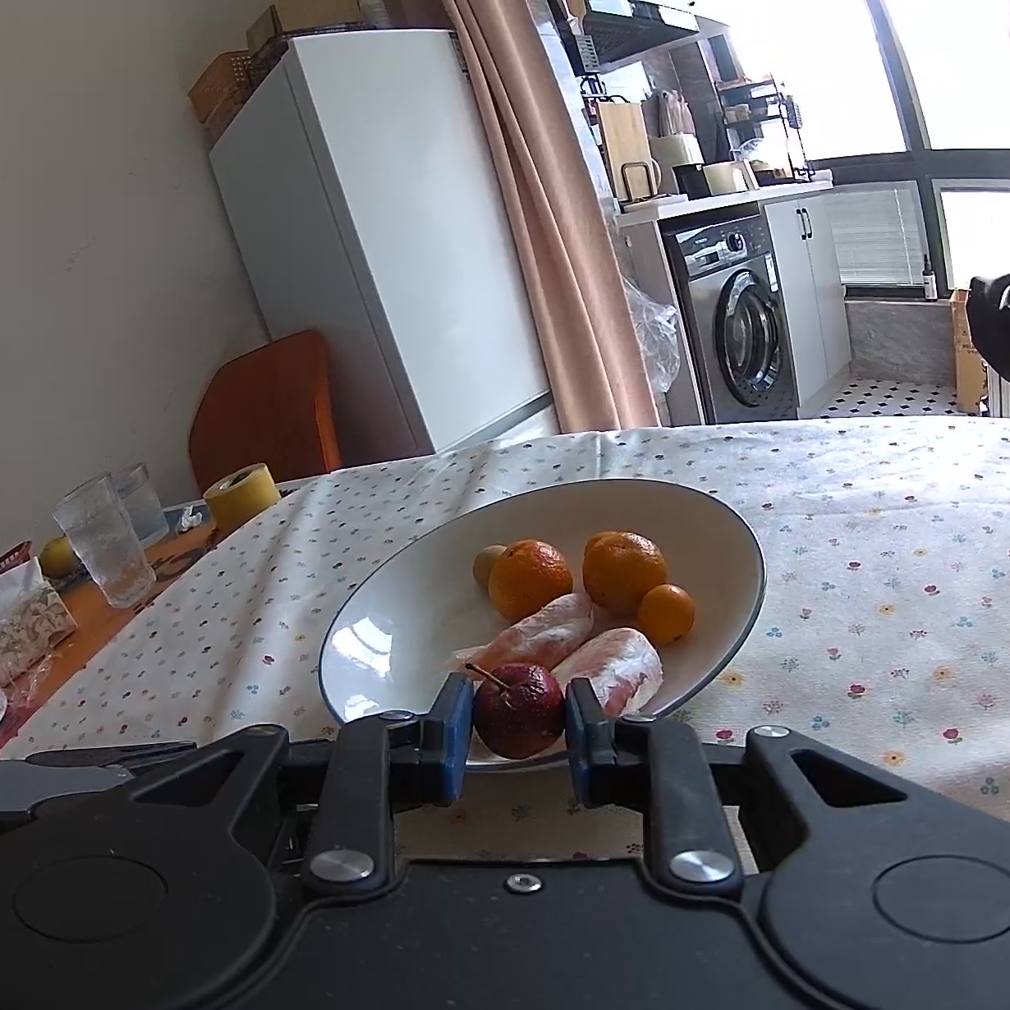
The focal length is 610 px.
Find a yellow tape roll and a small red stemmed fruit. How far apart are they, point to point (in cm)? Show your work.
Yellow tape roll: at (243, 498), depth: about 59.7 cm
Small red stemmed fruit: at (520, 711), depth: about 12.4 cm
Difference across the image: about 30.4 cm
Depth difference = 59.7 - 12.4 = 47.3 cm
Straight-line distance = sqrt(difference across the image^2 + depth difference^2) = sqrt(30.4^2 + 47.3^2) = 56.2 cm
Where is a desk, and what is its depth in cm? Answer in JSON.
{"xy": [916, 526], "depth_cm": 28.2}
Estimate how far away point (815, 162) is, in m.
2.098
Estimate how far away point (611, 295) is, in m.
1.260
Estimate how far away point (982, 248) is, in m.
1.787
